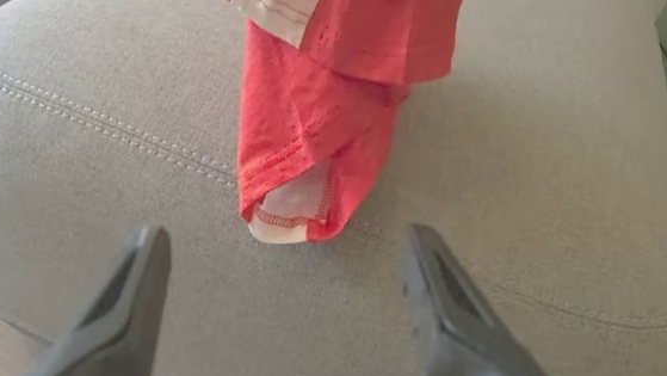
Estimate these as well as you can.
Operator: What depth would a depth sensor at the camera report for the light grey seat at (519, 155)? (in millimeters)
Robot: 368 millimetres
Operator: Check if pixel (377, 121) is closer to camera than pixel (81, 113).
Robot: yes
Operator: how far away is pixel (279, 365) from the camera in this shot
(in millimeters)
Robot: 371 millimetres
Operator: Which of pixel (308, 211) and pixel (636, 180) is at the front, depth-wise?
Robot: pixel (308, 211)
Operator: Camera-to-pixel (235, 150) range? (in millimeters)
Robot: 344 millimetres
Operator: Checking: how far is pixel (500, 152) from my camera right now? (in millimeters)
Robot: 368 millimetres
